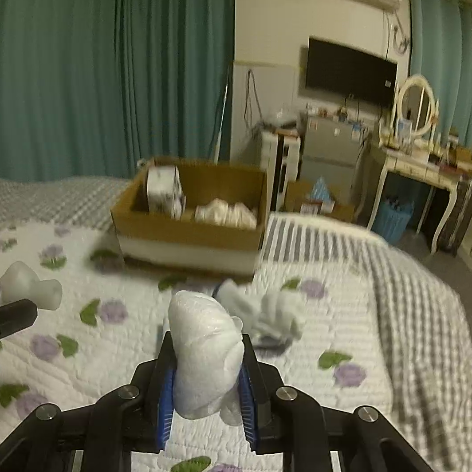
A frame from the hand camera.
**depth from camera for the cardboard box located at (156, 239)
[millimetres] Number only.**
386

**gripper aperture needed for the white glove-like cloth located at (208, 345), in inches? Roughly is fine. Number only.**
1

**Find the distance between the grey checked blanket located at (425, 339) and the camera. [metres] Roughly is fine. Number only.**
0.31

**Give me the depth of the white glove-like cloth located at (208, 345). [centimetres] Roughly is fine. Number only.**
9

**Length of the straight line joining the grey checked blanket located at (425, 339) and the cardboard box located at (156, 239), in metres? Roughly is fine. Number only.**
0.44

